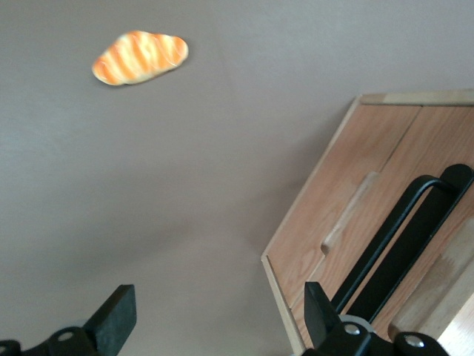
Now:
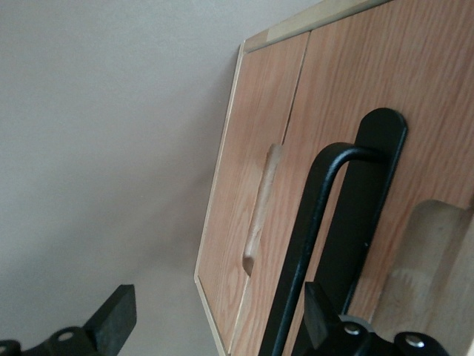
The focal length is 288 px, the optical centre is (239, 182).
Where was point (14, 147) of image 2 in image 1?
[188, 123]
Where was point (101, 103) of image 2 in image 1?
[250, 110]
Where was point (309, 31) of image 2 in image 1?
[421, 106]
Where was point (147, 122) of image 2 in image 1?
[273, 132]
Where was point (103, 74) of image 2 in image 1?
[259, 92]
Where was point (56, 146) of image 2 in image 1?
[212, 130]
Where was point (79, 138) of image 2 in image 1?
[227, 129]
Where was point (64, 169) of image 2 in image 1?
[209, 146]
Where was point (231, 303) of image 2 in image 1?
[302, 273]
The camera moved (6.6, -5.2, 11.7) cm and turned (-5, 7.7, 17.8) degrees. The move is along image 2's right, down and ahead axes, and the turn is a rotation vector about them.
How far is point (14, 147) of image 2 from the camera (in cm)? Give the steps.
In image 1: (188, 123)
Lens distortion: small
Without the rotation = (188, 123) rotated by (5, -7.7, -17.8) degrees = (125, 120)
Shift in x = 125 - 14 = 111 px
Pixels from centre = 125 - 239 = -114 px
Depth = (focal length × move right - pixels from centre × move ahead) / shift = (288 × 6.6 - (-114) × 11.7) / 111 = (1900.8 - (-1333.8)) / 111 = 3234.6 / 111 = 29.1 cm
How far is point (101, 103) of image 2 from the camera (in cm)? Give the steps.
In image 1: (250, 110)
Lens distortion: small
Without the rotation = (250, 110) rotated by (5, -7.7, -17.8) degrees = (184, 88)
Shift in x = 184 - 101 = 83 px
Pixels from centre = 184 - 239 = -55 px
Depth = (focal length × move right - pixels from centre × move ahead) / shift = (288 × 6.6 - (-55) × 11.7) / 83 = (1900.8 - (-643.5)) / 83 = 2544.3 / 83 = 30.7 cm
